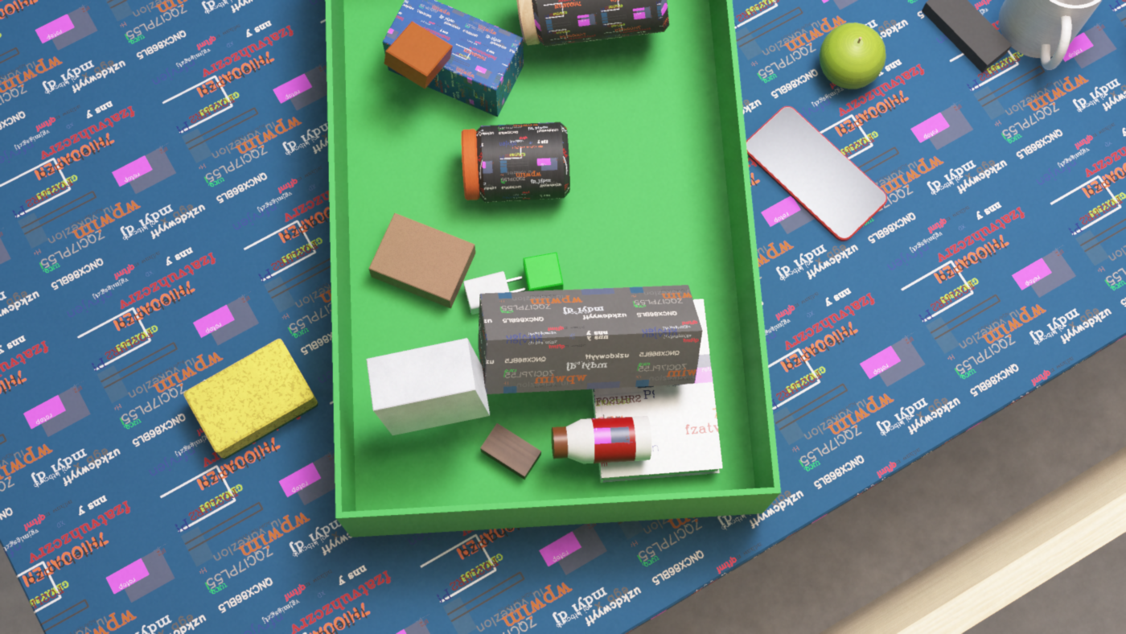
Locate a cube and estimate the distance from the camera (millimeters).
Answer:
[543,273], 1553 millimeters

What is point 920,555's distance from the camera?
2.256m

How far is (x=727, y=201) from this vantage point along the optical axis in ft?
5.292

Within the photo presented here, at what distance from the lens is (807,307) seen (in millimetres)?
1586

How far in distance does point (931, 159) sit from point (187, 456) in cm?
81.6

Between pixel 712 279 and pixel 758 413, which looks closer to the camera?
pixel 758 413

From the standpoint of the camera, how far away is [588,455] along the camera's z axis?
1472 mm

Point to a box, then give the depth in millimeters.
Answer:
[588, 339], 1438 millimeters

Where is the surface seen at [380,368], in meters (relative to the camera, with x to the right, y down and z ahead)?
(-0.163, 0.046, 1.403)

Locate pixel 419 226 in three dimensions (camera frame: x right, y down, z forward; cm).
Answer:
(-14.4, -9.1, 156.9)

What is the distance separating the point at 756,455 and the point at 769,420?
90mm

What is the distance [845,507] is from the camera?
7.460 ft

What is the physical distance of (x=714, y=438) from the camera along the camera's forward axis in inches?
59.73

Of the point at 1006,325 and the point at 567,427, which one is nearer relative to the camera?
the point at 567,427

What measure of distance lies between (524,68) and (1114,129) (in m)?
0.623

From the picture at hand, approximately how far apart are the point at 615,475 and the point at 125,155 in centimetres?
60.7

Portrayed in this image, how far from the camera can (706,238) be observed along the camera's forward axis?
1.601m

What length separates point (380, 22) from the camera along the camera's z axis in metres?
1.663

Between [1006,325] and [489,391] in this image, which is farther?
[1006,325]
